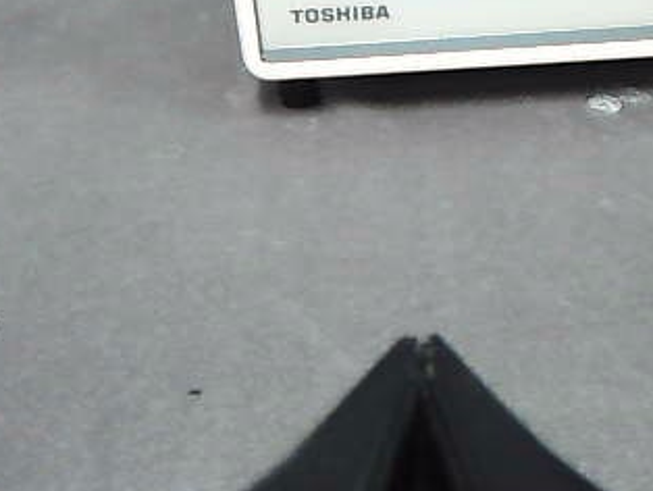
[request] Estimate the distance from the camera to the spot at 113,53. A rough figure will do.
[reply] Roughly 496 mm from the viewpoint.
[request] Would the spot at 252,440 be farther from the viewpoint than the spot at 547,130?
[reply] no
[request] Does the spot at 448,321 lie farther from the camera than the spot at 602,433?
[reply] yes
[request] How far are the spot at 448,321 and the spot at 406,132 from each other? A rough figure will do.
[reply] Somewhere around 125 mm.
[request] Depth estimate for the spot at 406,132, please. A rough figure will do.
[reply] I'd estimate 412 mm.
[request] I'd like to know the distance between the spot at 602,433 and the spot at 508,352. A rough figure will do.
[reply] That's roughly 41 mm.
